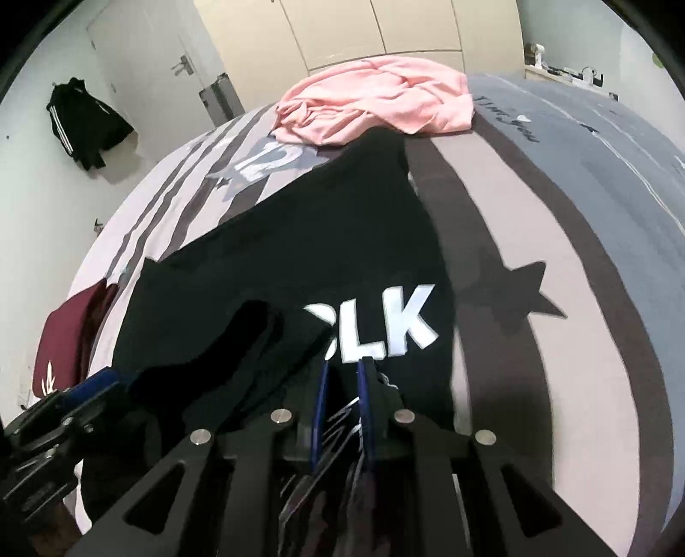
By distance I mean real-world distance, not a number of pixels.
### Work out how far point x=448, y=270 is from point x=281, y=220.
It comes to 4.8 in.

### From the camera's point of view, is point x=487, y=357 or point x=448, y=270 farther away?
The farther one is point x=448, y=270.

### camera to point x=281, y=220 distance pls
It's 7.3 in away.

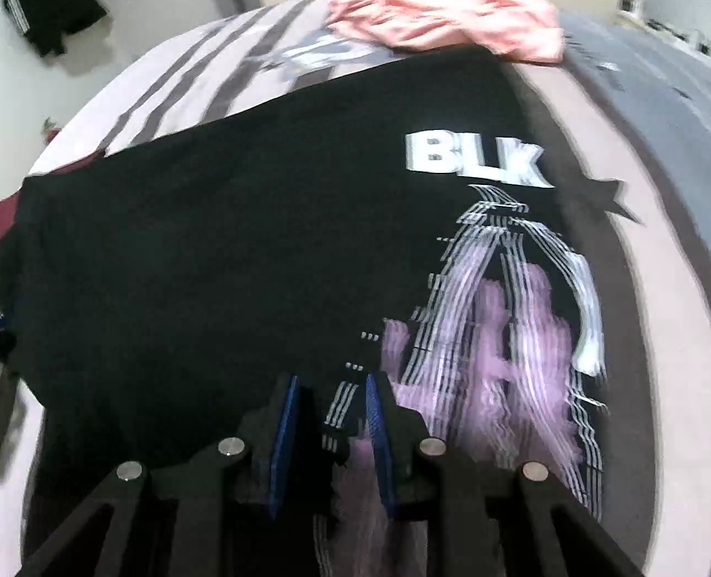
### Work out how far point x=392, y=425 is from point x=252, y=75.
It comes to 16.4 in.

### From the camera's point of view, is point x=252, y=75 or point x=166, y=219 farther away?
The farther one is point x=252, y=75.

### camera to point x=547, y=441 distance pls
It's 3.9 in away.

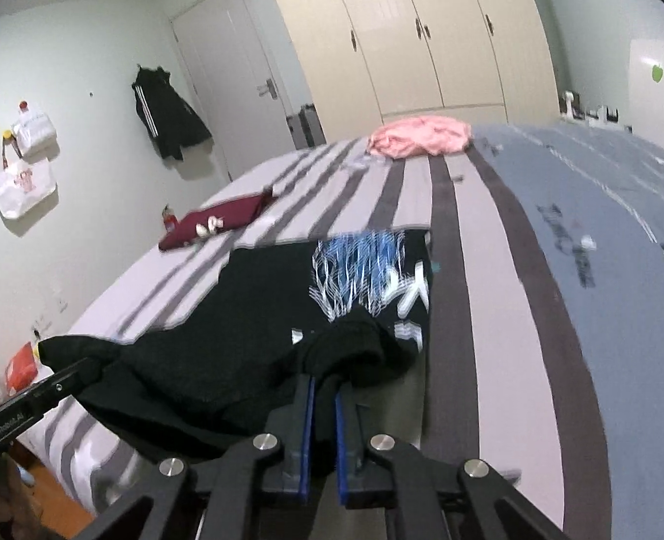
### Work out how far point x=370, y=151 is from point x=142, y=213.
It comes to 74.8 in.

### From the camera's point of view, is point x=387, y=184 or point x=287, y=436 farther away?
The farther one is point x=387, y=184.

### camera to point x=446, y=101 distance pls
It's 61.2 in away.

